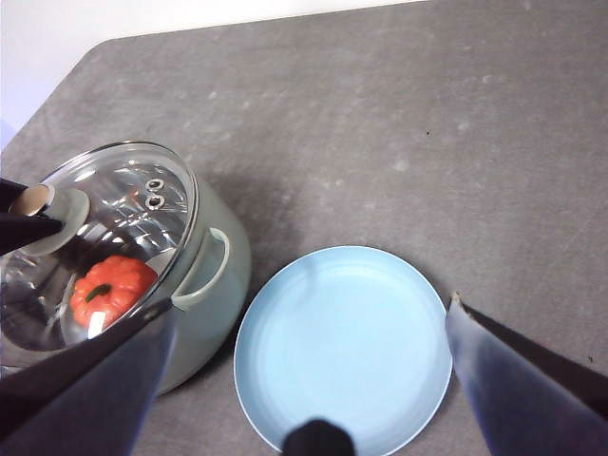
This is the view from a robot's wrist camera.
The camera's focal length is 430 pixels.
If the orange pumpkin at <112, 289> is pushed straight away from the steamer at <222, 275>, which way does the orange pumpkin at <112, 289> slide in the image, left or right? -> Left
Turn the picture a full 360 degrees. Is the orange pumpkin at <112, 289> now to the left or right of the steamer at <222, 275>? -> Left
